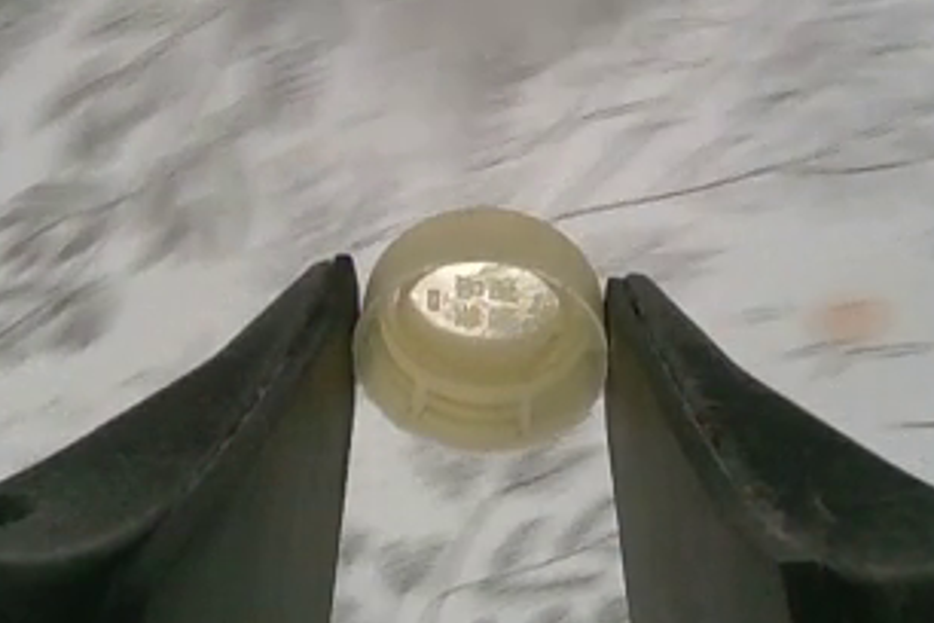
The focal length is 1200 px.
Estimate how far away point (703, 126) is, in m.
0.18
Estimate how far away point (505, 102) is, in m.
0.18
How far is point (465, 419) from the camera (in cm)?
13.8
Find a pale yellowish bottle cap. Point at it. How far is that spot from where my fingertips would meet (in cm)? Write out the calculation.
Where the fingertips would meet: at (477, 293), depth ≈ 14.9 cm
Pale yellowish bottle cap: at (480, 340), depth ≈ 13.9 cm
Ahead = object depth − fingertip depth = 13.9 − 14.9 = -1.0 cm
Right of the fingertips ≈ 0.1 cm
Down from the fingertips ≈ 0.4 cm
Distance = √(ahead² + right² + down²) = √((-1.0)² + 0.1² + 0.4²) = 1.1 cm
